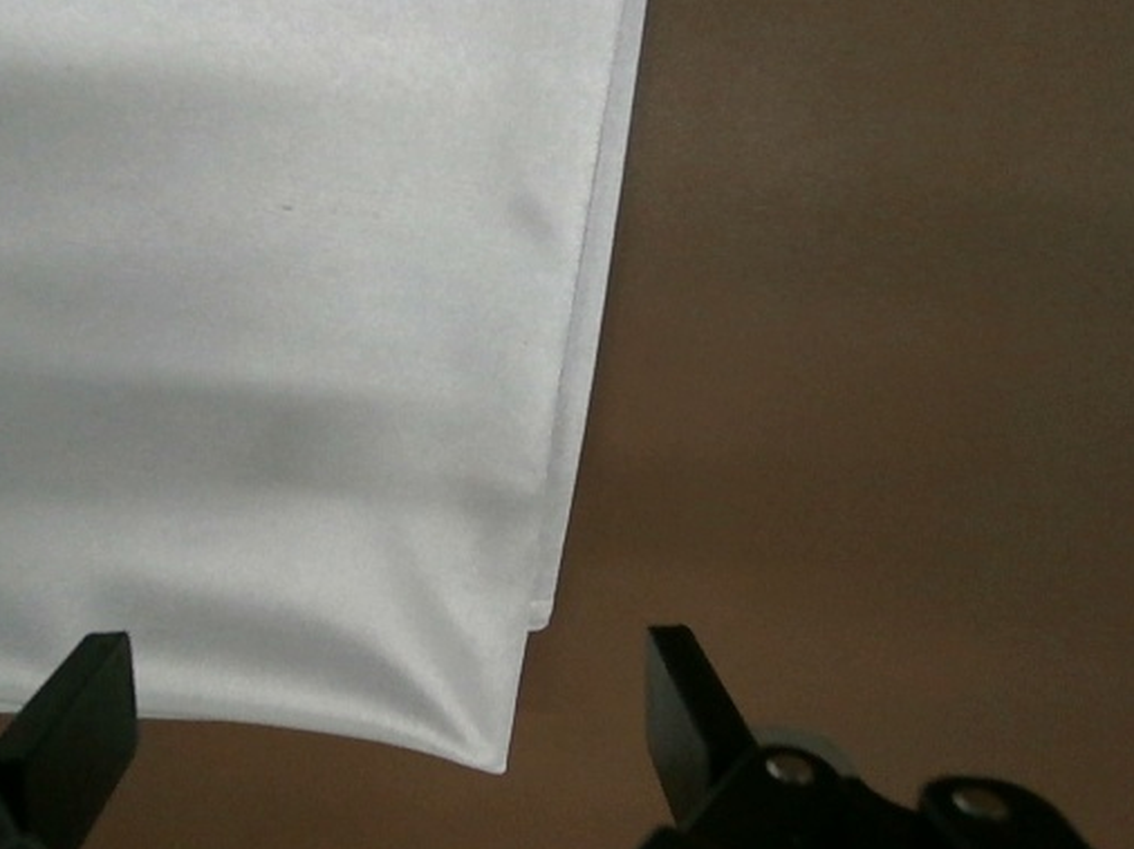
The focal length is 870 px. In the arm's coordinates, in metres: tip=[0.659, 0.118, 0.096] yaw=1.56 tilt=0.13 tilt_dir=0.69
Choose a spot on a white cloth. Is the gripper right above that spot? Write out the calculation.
White cloth: at (178, 229)
Going straight down, the gripper lands at: (382, 468)
Gap right in the picture ≈ -0.053 m
Gap up in the picture ≈ 0.068 m
Picture right, in the arm's axes = (cos(yaw), sin(yaw)) = (cos(1.56), sin(1.56)) = (0.011, 1.000)
Picture up, in the arm's axes = (-sin(yaw), cos(yaw)) = (-1.000, 0.011)
Move = gap right × picture right + gap up × picture up = -0.053 × (0.011, 1.000) + 0.068 × (-1.000, 0.011) = (-0.069, -0.052) m
Goal = tip + move = (0.659, 0.118) + (-0.069, -0.052) = (0.590, 0.066) m
Distance to move = √((-0.069)² + (-0.052)²) = 0.086 m
Lined up (within 0.02 m)? 0.086 ≥ 0.02, so no
